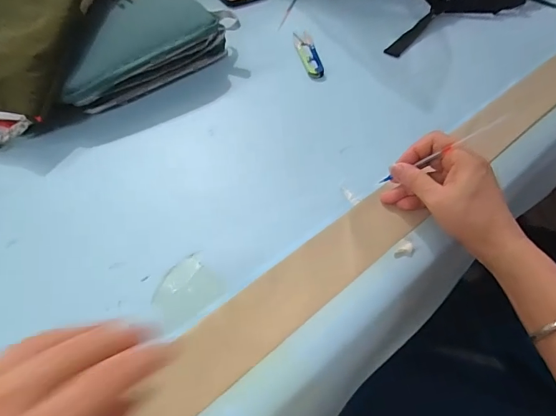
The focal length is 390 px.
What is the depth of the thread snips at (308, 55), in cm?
56.1
